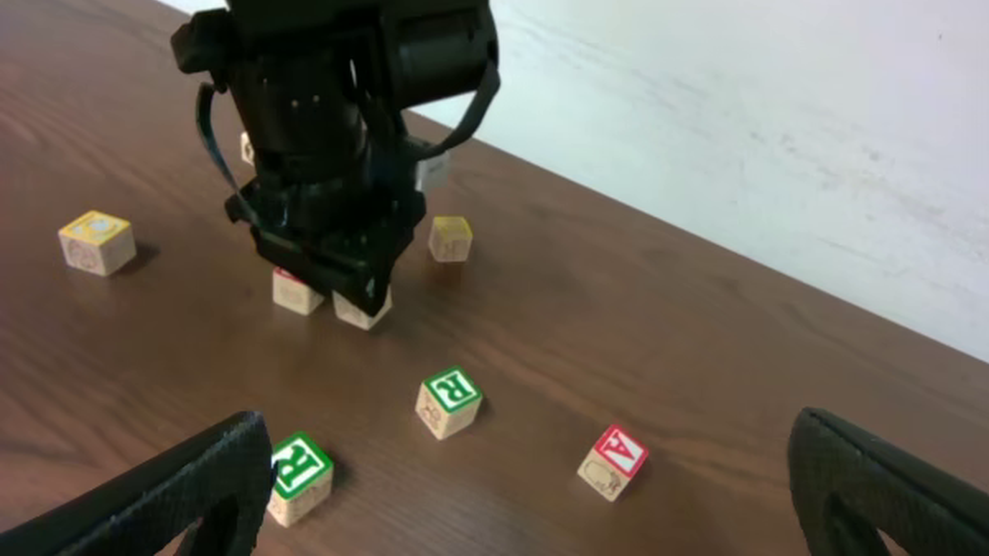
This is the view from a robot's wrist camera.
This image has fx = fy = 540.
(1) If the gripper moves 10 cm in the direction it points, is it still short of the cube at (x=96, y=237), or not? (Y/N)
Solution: Y
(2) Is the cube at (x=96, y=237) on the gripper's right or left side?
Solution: left
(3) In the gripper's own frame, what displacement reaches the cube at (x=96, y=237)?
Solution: left 29.3 cm, down 6.7 cm and forward 26.0 cm
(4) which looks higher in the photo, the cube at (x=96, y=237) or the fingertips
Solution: the cube at (x=96, y=237)
